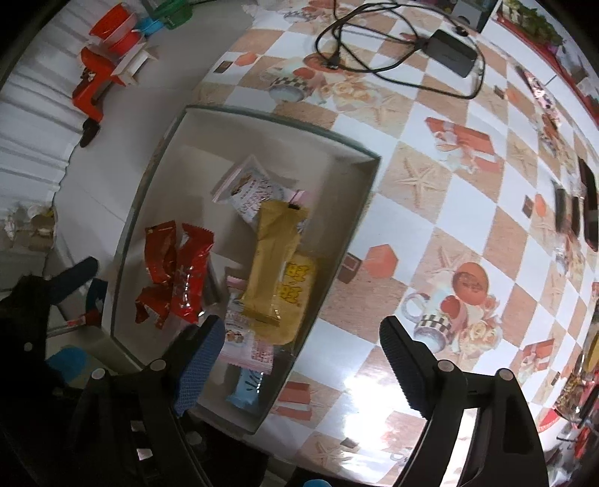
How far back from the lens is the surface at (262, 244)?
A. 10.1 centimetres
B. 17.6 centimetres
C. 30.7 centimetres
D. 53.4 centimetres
B
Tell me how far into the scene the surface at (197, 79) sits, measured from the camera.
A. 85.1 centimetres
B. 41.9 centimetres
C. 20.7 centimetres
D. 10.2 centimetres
A
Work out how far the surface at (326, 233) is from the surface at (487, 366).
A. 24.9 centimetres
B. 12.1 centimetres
A
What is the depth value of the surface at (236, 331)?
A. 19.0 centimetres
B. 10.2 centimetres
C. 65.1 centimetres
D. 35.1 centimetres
A
